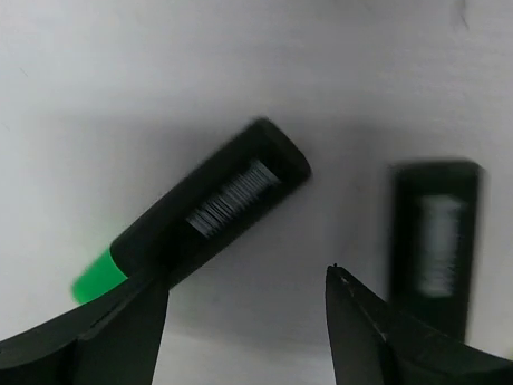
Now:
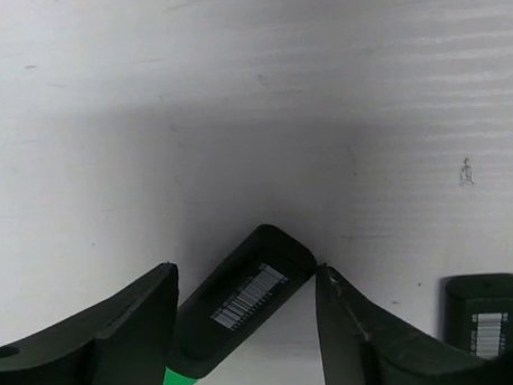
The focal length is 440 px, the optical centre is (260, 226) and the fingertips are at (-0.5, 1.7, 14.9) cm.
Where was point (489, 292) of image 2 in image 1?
[442, 181]
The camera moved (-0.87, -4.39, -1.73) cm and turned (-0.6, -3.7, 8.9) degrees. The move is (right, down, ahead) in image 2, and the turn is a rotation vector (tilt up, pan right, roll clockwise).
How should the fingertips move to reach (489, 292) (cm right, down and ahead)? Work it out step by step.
In image 1: (442, 181)
Lens distortion: small
With the camera's turn undone = (442, 181) rotated by (0.6, 3.7, -8.9) degrees = (466, 144)
Parallax in y = 144 - 292 = -148 px
Pixels from centre = 144 - 226 = -82 px
Depth = (focal length * move down - pixels from centre * move ahead) / parallax = (440 * (-4.39) - (-82) * (-1.73)) / (-148) = (-1931.6 - 141.86) / (-148) = -2073.46 / (-148) = 14.0 cm
Right of the camera = (x - centre x) * depth / focal length = (489 - 260) * 14.0 / 440 = 7.3 cm
Down from the camera = (y - centre y) * depth / focal length = (292 - 226) * 14.0 / 440 = 2.1 cm
From the fingertips = (right, down, depth) - fingertips = (7.3, 2.1, 14.0) - (-0.5, 1.7, 14.9) = (7.8, 0.4, -0.9) cm
Is that point where the fingertips would close? no
